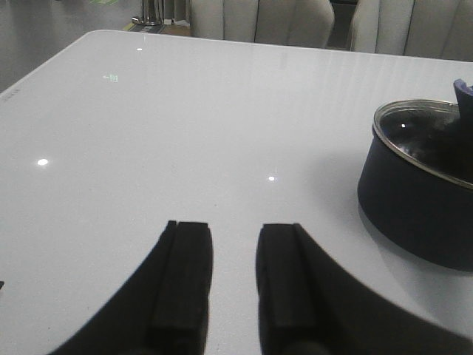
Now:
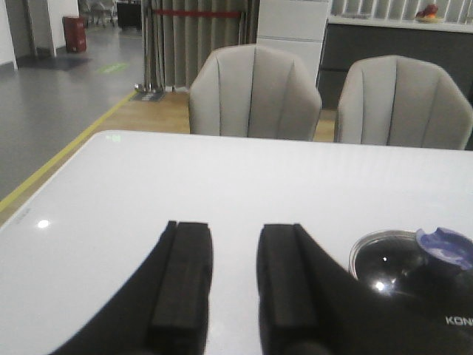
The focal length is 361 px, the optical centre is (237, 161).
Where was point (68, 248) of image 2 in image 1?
[59, 121]
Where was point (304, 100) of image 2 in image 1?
[315, 15]
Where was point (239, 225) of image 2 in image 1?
[245, 112]
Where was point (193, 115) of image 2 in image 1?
[193, 28]
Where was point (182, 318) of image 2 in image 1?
on the gripper
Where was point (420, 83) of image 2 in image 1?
[441, 1]
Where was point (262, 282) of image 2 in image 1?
on the gripper
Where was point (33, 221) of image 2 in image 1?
[21, 96]
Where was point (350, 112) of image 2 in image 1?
[364, 30]
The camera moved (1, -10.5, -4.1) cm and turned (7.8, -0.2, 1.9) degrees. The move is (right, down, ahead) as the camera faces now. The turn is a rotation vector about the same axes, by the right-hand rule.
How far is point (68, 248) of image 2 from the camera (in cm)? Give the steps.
In image 1: (59, 121)
Lens distortion: small
Without the rotation = (59, 121) rotated by (-7.8, 0.2, -1.9) degrees = (61, 176)
Shift in y = 176 - 248 = -72 px
Pixels from centre = 176 - 161 = 15 px
Depth = (focal length * move down - pixels from centre * move ahead) / shift = (361 * (-10.5) - 15 * (-4.1)) / (-72) = (-3790.5 - (-61.5)) / (-72) = -3729 / (-72) = 51.8 cm
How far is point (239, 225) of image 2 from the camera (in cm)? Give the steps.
In image 1: (245, 112)
Lens distortion: small
Without the rotation = (245, 112) rotated by (-7.8, 0.2, -1.9) degrees = (245, 161)
Shift in y = 161 - 225 = -64 px
Pixels from centre = 161 - 161 = 0 px
Depth = (focal length * move down - pixels from centre * move ahead) / shift = (361 * (-10.5) - 0 * (-4.1)) / (-64) = (-3790.5 - 0) / (-64) = -3790.5 / (-64) = 59.2 cm
